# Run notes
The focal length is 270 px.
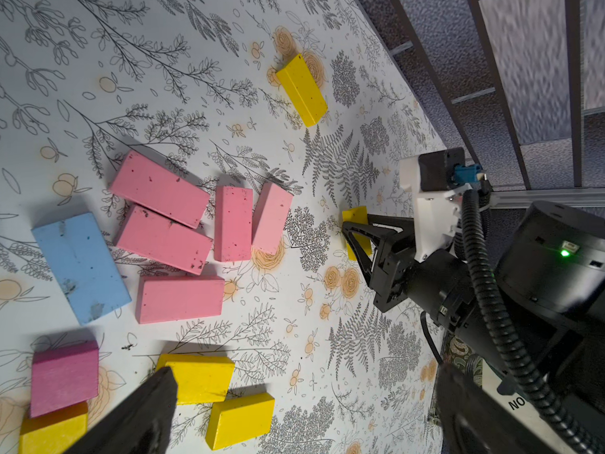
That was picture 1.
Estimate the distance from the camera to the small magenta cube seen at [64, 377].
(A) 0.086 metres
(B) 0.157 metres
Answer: (B) 0.157 metres
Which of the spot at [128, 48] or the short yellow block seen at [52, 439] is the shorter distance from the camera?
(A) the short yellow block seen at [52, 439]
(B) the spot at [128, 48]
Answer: (A) the short yellow block seen at [52, 439]
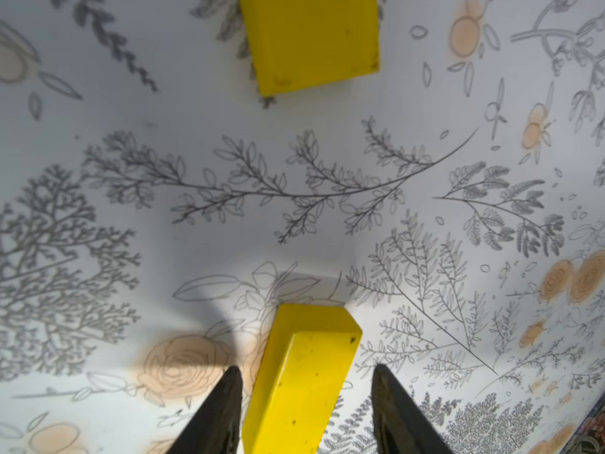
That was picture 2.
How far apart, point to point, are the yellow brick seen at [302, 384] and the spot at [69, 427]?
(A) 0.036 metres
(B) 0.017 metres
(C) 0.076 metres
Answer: (C) 0.076 metres
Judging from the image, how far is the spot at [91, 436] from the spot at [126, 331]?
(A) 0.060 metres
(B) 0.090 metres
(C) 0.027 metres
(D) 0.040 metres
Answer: (D) 0.040 metres
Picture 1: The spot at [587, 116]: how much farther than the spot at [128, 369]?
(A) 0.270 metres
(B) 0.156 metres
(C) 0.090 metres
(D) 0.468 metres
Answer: (A) 0.270 metres
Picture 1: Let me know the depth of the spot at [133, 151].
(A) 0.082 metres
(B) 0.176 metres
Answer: (B) 0.176 metres
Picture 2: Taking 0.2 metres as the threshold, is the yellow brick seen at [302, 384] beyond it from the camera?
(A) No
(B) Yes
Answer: (A) No
